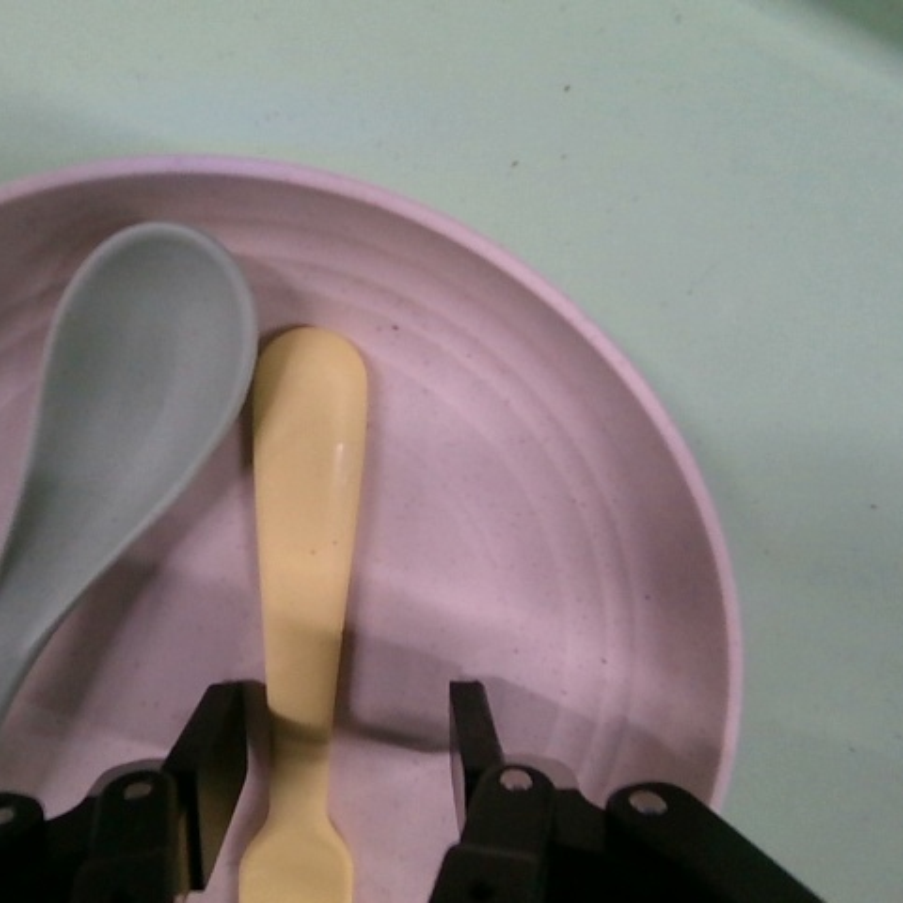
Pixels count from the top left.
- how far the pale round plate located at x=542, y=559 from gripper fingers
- Approximately 57 mm
